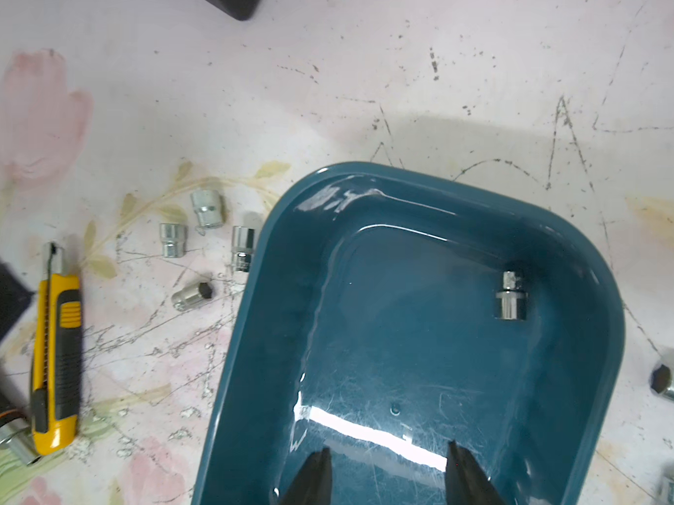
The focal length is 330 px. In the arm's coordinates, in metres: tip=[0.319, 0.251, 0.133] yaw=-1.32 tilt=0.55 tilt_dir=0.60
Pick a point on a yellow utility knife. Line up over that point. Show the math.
Yellow utility knife: pixel (56, 349)
Where the gripper would land: (423, 377)
Gap right in the image ≈ -0.286 m
Gap up in the image ≈ 0.008 m
Image right, in the arm's axes = (cos(yaw), sin(yaw)) = (cos(-1.32), sin(-1.32)) = (0.248, -0.969)
Image up, in the arm's axes = (-sin(yaw), cos(yaw)) = (0.969, 0.248)
Move = gap right × image right + gap up × image up = -0.286 × (0.248, -0.969) + 0.008 × (0.969, 0.248) = (-0.063, 0.279) m
New position = tip + move = (0.319, 0.251) + (-0.063, 0.279) = (0.256, 0.530) m
Distance to move = √((-0.063)² + 0.279²) = 0.286 m
Lined up before moving (within 0.02 m)? 0.286 ≥ 0.02, so no
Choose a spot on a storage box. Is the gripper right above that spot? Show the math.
Storage box: pixel (402, 349)
Where the gripper would land: (423, 377)
Gap right in the image ≈ -0.013 m
Gap up in the image ≈ 0.016 m
Image right, in the arm's axes = (cos(yaw), sin(yaw)) = (cos(-1.32), sin(-1.32)) = (0.248, -0.969)
Image up, in the arm's axes = (-sin(yaw), cos(yaw)) = (0.969, 0.248)
Move = gap right × image right + gap up × image up = -0.013 × (0.248, -0.969) + 0.016 × (0.969, 0.248) = (0.012, 0.017) m
New position = tip + move = (0.319, 0.251) + (0.012, 0.017) = (0.331, 0.268) m
Distance to move = √(0.012² + 0.017²) = 0.021 m
Lined up (within 0.02 m)? 0.021 ≥ 0.02, so no
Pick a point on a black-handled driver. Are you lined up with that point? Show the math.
Black-handled driver: pixel (4, 426)
Where the gripper would land: (423, 377)
Gap right in the image ≈ -0.345 m
Gap up in the image ≈ -0.053 m
Image right, in the arm's axes = (cos(yaw), sin(yaw)) = (cos(-1.32), sin(-1.32)) = (0.248, -0.969)
Image up, in the arm's axes = (-sin(yaw), cos(yaw)) = (0.969, 0.248)
Move = gap right × image right + gap up × image up = -0.345 × (0.248, -0.969) + (-0.053) × (0.969, 0.248) = (-0.137, 0.321) m
New position = tip + move = (0.319, 0.251) + (-0.137, 0.321) = (0.182, 0.572) m
Distance to move = √((-0.137)² + 0.321²) = 0.349 m
Lined up (within 0.02 m)? 0.349 ≥ 0.02, so no
